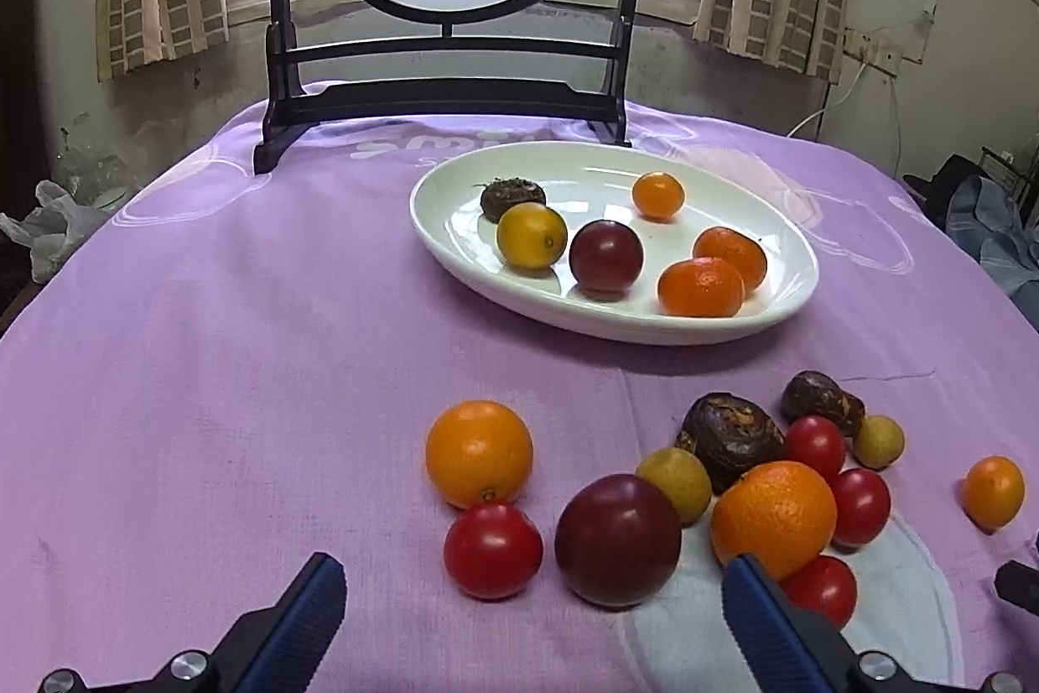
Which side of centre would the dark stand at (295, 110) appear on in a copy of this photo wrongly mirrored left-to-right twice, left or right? Left
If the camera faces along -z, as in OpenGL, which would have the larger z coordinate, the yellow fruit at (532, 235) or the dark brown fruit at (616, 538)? The dark brown fruit
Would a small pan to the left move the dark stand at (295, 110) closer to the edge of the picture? No
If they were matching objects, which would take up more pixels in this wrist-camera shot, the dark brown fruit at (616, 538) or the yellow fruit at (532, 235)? The dark brown fruit
